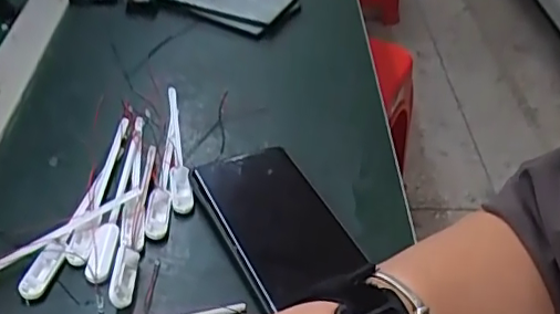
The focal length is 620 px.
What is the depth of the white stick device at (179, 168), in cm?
46.2
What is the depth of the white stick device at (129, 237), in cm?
40.8
